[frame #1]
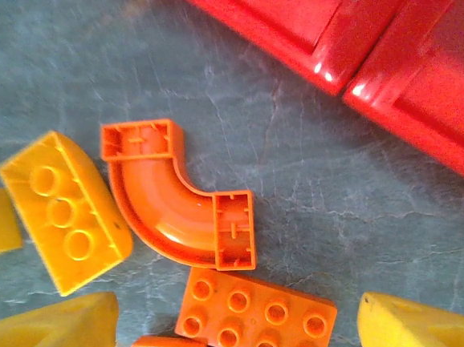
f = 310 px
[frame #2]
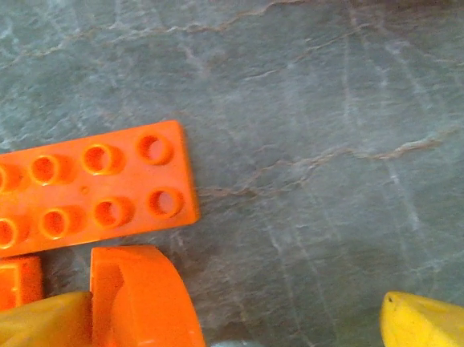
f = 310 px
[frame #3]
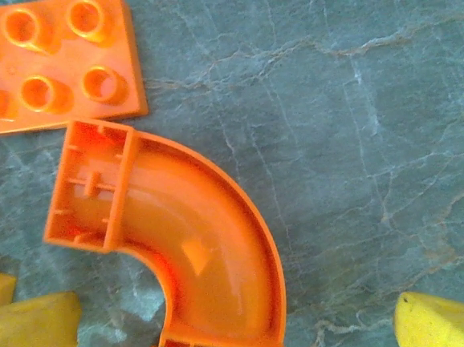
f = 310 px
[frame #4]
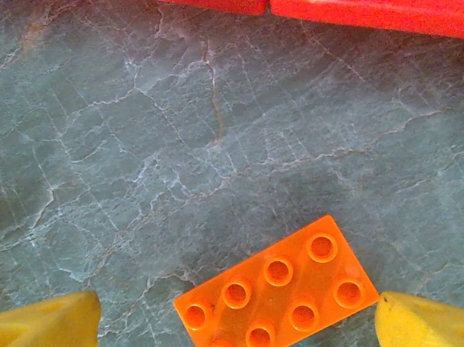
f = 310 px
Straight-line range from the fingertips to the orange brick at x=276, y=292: 1.5 cm.
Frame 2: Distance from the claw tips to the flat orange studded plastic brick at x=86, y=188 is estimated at 5.7 cm.
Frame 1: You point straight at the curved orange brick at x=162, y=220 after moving 3.3 cm to the left and 0.1 cm up.
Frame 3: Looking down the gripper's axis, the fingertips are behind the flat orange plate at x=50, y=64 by 2.1 cm.
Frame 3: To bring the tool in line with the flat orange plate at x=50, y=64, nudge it left.
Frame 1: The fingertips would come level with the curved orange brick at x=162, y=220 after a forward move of 4.8 cm.
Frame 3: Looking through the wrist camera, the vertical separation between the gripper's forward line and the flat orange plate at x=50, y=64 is 6.6 cm up.
